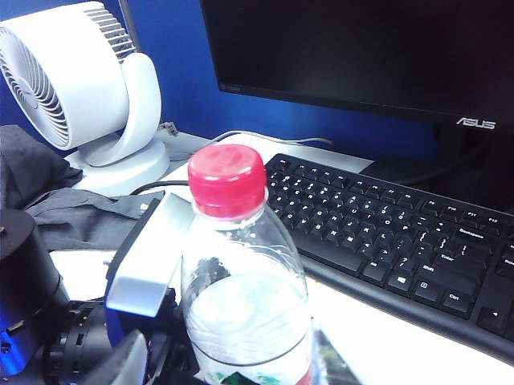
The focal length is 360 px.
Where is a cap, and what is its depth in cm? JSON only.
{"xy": [226, 178], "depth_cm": 15.5}
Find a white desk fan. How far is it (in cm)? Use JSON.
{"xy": [72, 88], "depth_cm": 48.0}
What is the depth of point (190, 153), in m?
0.69
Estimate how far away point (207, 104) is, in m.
0.69
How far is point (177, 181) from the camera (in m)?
0.54
